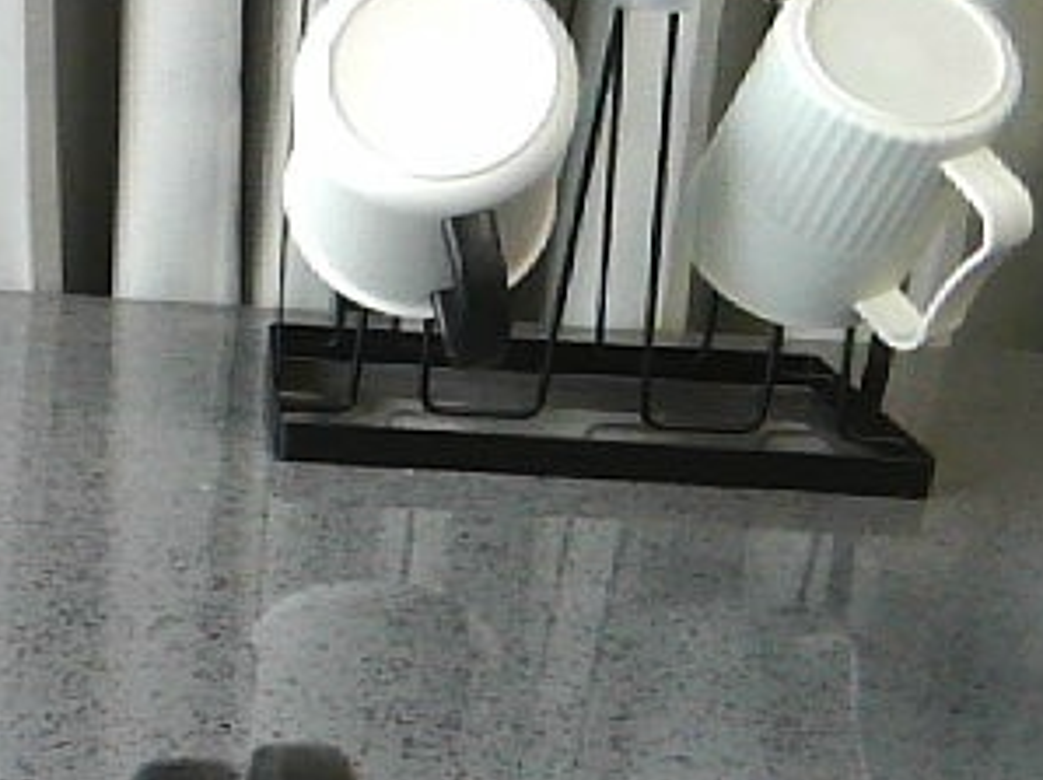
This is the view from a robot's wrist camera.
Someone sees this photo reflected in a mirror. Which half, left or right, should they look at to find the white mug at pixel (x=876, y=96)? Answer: Left
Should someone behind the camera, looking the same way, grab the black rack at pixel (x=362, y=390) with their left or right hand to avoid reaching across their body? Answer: Left
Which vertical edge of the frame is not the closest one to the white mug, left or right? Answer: Left
